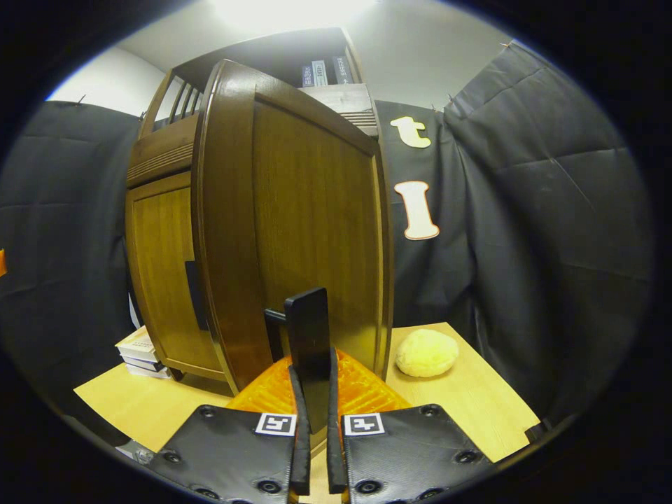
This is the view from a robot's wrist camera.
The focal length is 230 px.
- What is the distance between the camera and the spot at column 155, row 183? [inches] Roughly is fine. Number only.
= 13
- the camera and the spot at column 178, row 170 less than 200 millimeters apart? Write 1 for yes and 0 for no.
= 0
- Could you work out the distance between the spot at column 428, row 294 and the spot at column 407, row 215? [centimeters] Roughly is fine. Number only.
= 44
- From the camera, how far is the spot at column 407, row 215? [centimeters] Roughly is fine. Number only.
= 100
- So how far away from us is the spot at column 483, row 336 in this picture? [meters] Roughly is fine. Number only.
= 0.81
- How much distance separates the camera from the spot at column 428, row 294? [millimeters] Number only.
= 1036
